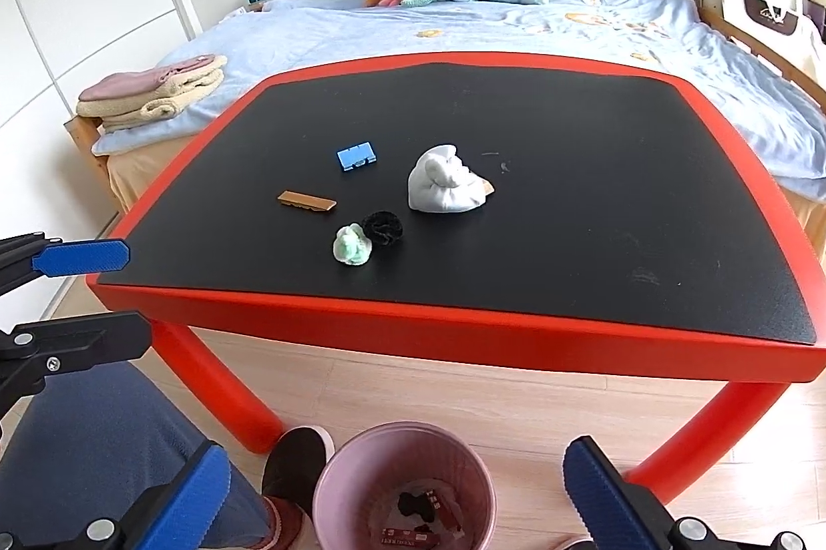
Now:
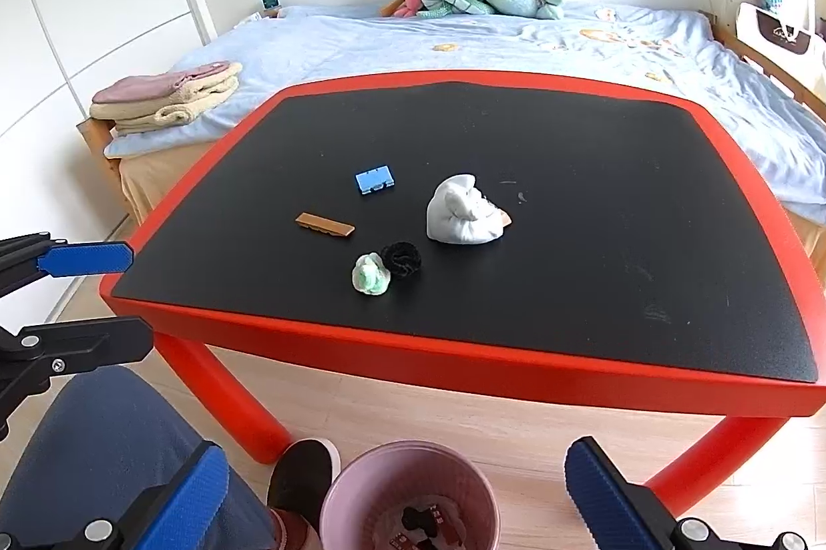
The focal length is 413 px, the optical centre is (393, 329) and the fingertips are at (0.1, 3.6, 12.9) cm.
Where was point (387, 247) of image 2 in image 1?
[368, 217]
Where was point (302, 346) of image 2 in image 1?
[285, 320]
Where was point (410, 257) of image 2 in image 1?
[391, 226]
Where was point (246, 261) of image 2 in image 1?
[228, 240]
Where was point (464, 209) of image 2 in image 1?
[444, 176]
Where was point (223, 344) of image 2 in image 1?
[207, 325]
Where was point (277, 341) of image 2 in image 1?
[259, 316]
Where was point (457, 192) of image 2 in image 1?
[436, 160]
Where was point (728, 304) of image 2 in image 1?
[720, 266]
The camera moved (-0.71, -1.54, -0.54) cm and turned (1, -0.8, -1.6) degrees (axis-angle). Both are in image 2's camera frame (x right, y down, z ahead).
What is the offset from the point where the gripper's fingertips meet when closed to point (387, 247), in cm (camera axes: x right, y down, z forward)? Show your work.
Same point in image 1: (368, 217)
Lens distortion: too large to triangulate
Depth by eye ≈ 28.5 cm
Right of the camera = (x - centre x) × depth / focal length = (387 - 393) × 28.5 / 413 = -0.4 cm
Down from the camera = (y - centre y) × depth / focal length = (247 - 329) × 28.5 / 413 = -5.7 cm
From the fingertips = (right, down, depth) - fingertips = (-0.4, -5.7, 28.5) - (0.1, 3.6, 12.9) = (-0.5, -9.3, 15.6) cm
Would the fingertips close on that exact spot? no
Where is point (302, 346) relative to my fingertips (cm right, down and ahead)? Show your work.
Same point in image 1: (285, 320)
Lens distortion: small
With the camera's turn undone = (285, 320) rotated by (-1, 0.8, 1.6) degrees = (291, 324)
Parallax in y = 324 - 346 = -22 px
Pixels from centre = 324 - 329 = -5 px
Depth = (focal length × move down - pixels from centre × move ahead) / parallax = (413 × (-1.54) - (-5) × (-0.54)) / (-22) = (-636.02 - 2.7) / (-22) = -638.72 / (-22) = 29.0 cm
Right of the camera = (x - centre x) × depth / focal length = (302 - 393) × 29.0 / 413 = -6.4 cm
Down from the camera = (y - centre y) × depth / focal length = (346 - 329) × 29.0 / 413 = 1.2 cm
From the fingertips = (right, down, depth) - fingertips = (-6.4, 1.2, 29.0) - (0.1, 3.6, 12.9) = (-6.5, -2.4, 16.1) cm
Would the fingertips close on that exact spot? no
